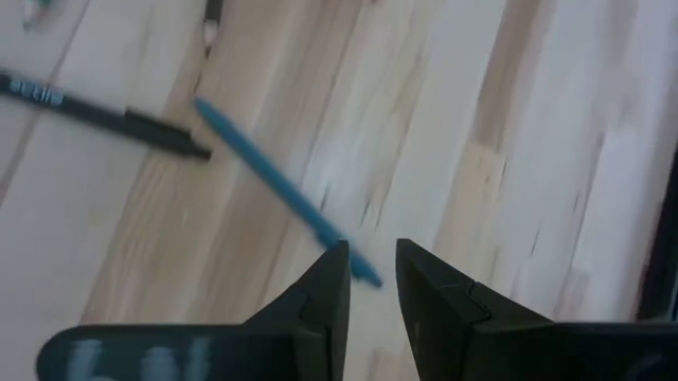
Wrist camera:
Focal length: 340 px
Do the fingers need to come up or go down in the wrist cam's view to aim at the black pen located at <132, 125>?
up
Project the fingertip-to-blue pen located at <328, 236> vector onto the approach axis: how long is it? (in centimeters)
about 7.8 cm
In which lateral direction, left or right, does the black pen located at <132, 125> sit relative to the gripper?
left
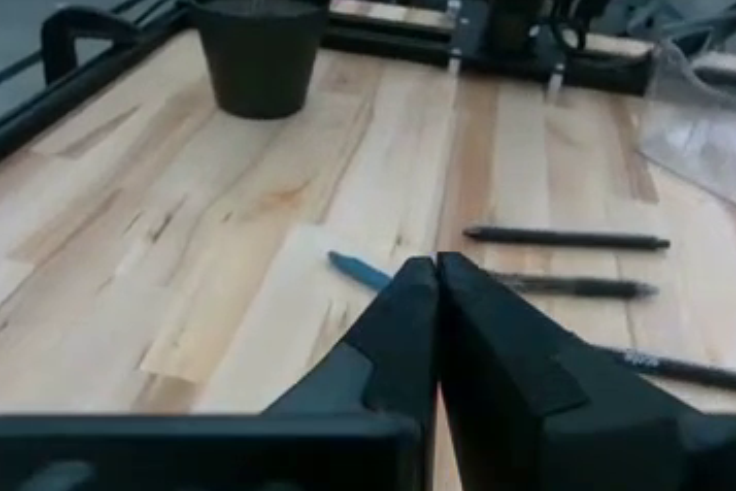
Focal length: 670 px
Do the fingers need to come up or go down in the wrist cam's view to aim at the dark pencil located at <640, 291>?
down
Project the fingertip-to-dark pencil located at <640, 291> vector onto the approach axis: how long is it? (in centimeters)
about 27.4 cm
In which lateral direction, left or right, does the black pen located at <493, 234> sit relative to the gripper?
right
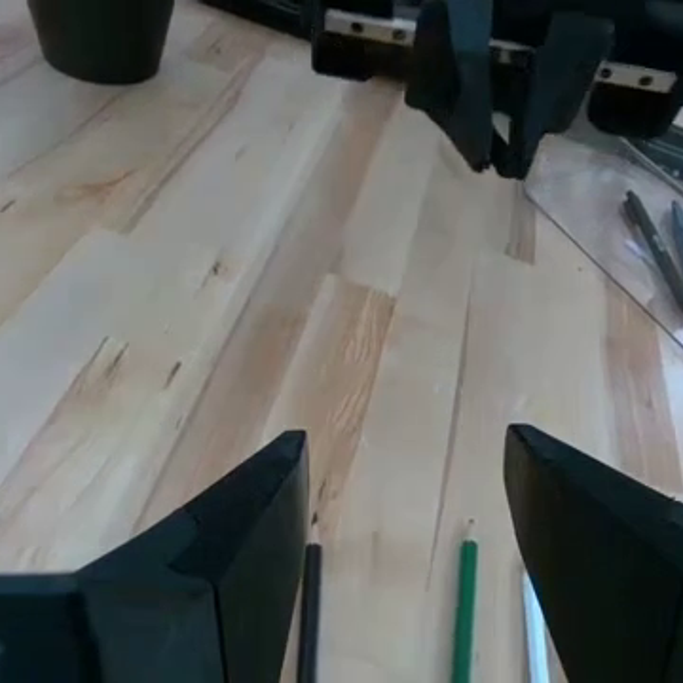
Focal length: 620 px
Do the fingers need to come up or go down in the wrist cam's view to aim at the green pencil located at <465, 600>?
down
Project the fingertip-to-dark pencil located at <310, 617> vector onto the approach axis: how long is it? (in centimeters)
about 8.6 cm
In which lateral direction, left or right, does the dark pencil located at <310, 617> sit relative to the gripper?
left
